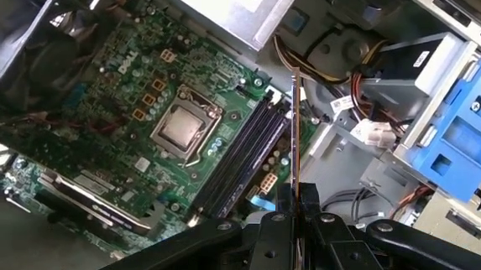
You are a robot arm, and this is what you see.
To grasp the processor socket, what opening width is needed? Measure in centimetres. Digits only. 4.9
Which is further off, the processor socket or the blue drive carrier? processor socket
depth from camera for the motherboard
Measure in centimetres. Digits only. 34.1
